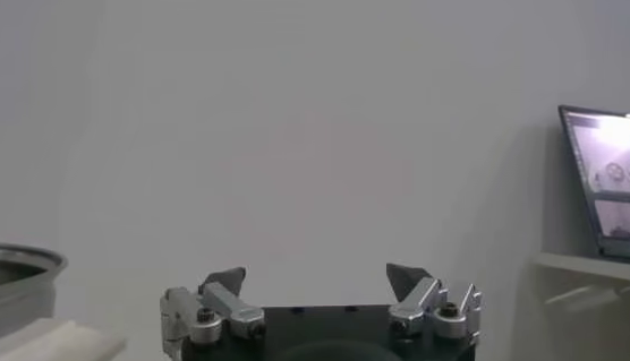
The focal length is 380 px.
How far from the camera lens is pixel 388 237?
572 millimetres

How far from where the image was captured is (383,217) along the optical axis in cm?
57.2

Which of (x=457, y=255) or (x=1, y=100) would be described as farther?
(x=457, y=255)

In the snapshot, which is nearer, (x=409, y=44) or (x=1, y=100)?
(x=1, y=100)

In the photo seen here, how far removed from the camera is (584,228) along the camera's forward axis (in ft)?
2.13

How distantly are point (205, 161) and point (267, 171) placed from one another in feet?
0.28

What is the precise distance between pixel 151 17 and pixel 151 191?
0.23 m

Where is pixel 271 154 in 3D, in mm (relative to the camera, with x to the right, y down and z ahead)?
(-62, -37, 536)

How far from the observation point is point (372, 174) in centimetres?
57.3

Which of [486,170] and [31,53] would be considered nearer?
[31,53]

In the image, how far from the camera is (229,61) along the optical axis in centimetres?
52.4

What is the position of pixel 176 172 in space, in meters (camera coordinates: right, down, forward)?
(-0.186, -0.011, 0.500)

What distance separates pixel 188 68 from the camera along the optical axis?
508mm

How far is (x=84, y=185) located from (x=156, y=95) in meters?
0.15

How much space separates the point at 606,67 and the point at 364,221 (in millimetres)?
548

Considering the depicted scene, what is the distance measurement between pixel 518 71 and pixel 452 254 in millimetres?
336

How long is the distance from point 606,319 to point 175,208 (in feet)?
2.07

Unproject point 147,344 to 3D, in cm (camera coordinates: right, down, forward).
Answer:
(-22.3, 21.9, 48.8)

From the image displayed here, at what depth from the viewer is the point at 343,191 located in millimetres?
561

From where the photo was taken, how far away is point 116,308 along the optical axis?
1.582 feet

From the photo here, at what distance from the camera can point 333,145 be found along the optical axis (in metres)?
0.56
